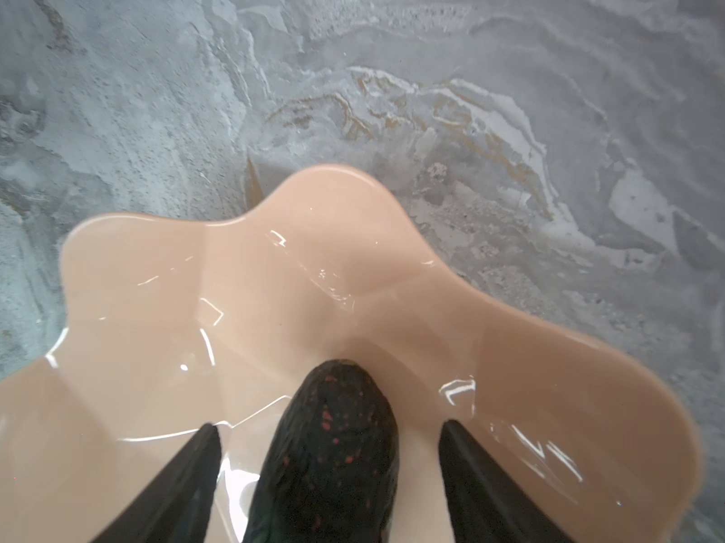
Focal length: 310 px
closer one (the spot at (379,87), the spot at (84,28)): the spot at (379,87)
closer one (the spot at (530,279), the spot at (569,428)): the spot at (569,428)
direct distance the spot at (379,87)–the spot at (569,428): 16.3 centimeters
Euclidean distance the spot at (242,502) to the spot at (582,251): 19.4 centimeters
the spot at (582,251) z distance from camera: 14.9 centimeters
the spot at (242,502) depth (from camera): 14.4 centimeters
distance camera to the spot at (312,335): 13.6 centimeters
distance between the spot at (312,335) and the spot at (530,279): 10.3 centimeters
